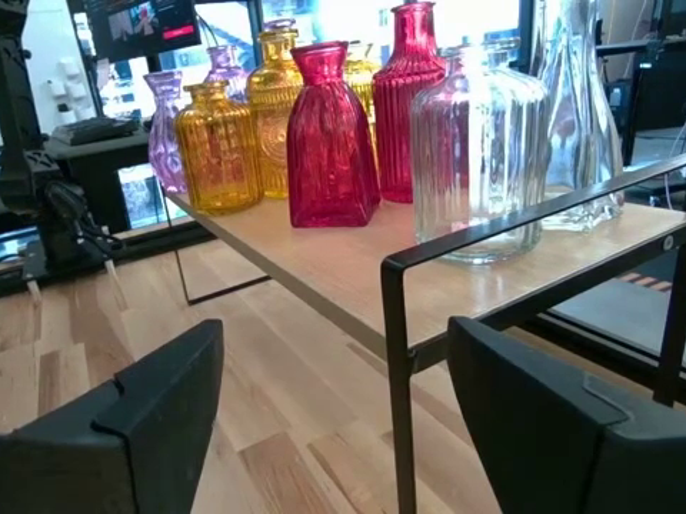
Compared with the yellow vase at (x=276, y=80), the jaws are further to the right in the image.
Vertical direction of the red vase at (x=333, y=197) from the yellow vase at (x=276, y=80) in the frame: down
